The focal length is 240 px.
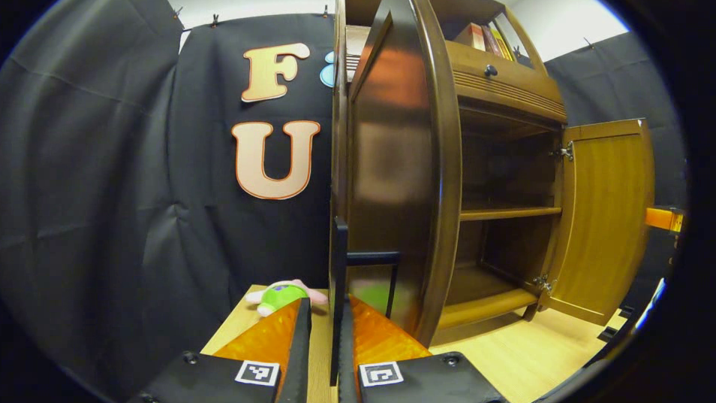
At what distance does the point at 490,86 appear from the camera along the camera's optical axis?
346 millimetres

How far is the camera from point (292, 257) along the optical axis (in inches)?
34.74

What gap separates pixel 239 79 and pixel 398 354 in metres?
1.06

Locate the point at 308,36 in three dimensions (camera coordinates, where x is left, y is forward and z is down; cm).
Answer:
(18.9, 80.0, -81.7)

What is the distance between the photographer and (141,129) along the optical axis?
57.4cm

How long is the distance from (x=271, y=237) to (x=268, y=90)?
0.65 m

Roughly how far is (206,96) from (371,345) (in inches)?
41.90

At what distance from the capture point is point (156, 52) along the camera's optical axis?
0.53 meters

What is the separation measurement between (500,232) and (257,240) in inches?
34.42

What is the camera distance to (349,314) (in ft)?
0.37

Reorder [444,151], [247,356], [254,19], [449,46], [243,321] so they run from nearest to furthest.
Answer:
[247,356] → [444,151] → [449,46] → [243,321] → [254,19]

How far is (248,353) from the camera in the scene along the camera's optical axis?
73 mm

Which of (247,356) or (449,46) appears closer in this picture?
(247,356)

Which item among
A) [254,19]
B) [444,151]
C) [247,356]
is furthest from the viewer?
[254,19]

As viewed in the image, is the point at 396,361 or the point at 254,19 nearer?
the point at 396,361

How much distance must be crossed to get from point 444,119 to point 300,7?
1298 millimetres

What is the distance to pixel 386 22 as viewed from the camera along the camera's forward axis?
6.19 inches

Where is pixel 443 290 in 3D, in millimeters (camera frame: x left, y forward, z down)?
(-52, 128, 60)

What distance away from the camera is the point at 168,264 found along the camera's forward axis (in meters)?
0.69

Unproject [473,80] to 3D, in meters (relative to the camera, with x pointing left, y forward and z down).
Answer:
(-0.216, 0.341, -0.236)

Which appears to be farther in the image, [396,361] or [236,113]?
[236,113]

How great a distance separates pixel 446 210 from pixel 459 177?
2.2 cm

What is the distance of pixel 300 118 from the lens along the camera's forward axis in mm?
826
